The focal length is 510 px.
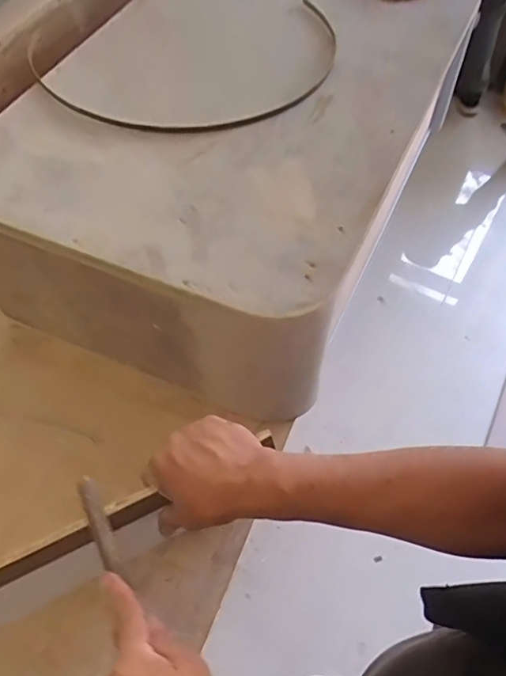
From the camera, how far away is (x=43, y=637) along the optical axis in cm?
56.5

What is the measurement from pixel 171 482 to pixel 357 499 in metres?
0.156

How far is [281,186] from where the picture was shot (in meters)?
0.637

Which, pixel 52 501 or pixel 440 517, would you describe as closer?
pixel 440 517

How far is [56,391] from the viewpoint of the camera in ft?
2.446

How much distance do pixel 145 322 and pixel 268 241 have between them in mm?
182

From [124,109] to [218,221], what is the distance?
0.242 m

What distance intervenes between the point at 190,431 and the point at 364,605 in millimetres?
996

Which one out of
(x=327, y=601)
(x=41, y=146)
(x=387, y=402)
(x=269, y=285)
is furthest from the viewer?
(x=387, y=402)

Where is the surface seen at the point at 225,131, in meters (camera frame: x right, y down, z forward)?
(-0.032, -0.266, 0.716)

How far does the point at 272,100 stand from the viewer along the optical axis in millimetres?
734

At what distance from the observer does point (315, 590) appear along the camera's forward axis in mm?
1229

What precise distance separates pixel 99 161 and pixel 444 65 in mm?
566

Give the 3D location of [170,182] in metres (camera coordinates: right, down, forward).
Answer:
(-0.095, -0.180, 0.645)

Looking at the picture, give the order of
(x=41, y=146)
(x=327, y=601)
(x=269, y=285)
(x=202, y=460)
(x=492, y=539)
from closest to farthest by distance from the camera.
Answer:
(x=492, y=539)
(x=202, y=460)
(x=269, y=285)
(x=41, y=146)
(x=327, y=601)

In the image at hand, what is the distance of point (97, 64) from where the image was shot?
2.580ft

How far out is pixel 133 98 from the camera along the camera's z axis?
73.7 cm

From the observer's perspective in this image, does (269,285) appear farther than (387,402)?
No

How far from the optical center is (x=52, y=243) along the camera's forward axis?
59.9 cm

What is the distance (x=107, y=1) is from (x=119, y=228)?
714mm

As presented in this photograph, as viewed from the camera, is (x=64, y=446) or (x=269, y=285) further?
(x=64, y=446)

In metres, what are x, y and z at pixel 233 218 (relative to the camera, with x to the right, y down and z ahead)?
(-0.019, -0.131, 0.606)

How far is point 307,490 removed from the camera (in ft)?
1.235
